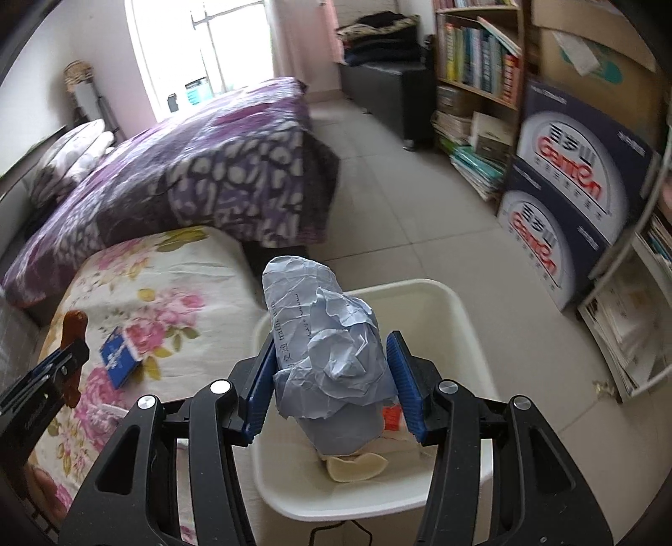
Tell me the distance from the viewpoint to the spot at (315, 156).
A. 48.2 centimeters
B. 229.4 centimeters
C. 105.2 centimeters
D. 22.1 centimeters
A. 48.2 centimeters
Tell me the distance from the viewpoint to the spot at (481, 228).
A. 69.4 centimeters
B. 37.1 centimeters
A. 69.4 centimeters
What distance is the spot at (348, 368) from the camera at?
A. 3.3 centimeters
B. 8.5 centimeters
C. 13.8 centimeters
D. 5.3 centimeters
B. 8.5 centimeters
